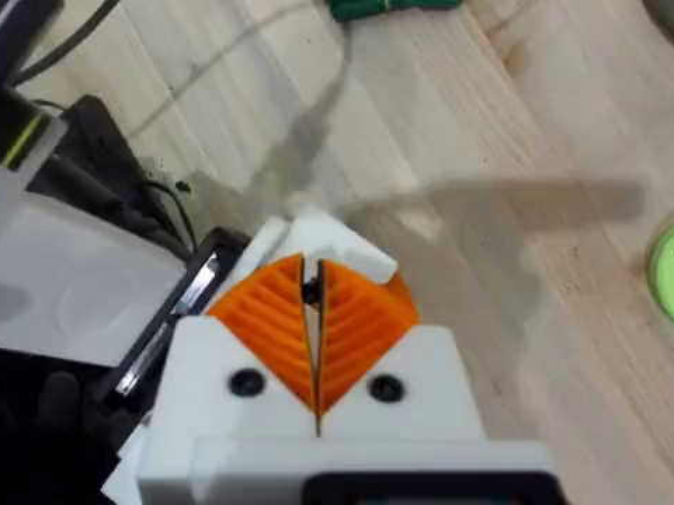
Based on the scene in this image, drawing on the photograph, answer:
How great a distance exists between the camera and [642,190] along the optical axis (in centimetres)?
36.6

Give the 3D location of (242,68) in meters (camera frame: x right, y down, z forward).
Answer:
(-0.077, -0.150, 0.411)

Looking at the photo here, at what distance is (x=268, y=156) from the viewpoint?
1.364 ft

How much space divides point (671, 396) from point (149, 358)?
35.7 centimetres

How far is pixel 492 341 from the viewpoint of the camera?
39.8 cm

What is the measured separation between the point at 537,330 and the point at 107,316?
1.002ft

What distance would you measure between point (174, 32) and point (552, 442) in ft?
1.450

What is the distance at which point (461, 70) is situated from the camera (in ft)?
1.243

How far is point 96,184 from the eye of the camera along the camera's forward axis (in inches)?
10.19

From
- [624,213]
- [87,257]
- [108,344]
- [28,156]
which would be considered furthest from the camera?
[624,213]

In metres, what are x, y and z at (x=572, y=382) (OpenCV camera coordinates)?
(0.172, 0.095, 0.390)

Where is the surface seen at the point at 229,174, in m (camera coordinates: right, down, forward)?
(-0.090, -0.065, 0.424)

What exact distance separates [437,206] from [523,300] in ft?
0.307

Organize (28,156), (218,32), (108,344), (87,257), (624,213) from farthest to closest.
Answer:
(218,32), (624,213), (108,344), (87,257), (28,156)

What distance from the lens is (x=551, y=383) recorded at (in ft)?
1.289

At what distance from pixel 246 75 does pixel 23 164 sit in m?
0.286

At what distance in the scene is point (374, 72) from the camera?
39.1cm

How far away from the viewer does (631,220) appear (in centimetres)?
36.9

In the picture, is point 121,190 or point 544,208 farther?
point 121,190

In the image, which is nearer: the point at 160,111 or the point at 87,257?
the point at 87,257

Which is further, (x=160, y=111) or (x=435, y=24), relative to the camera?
(x=160, y=111)

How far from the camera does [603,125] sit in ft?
1.199

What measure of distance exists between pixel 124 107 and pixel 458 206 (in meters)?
0.296
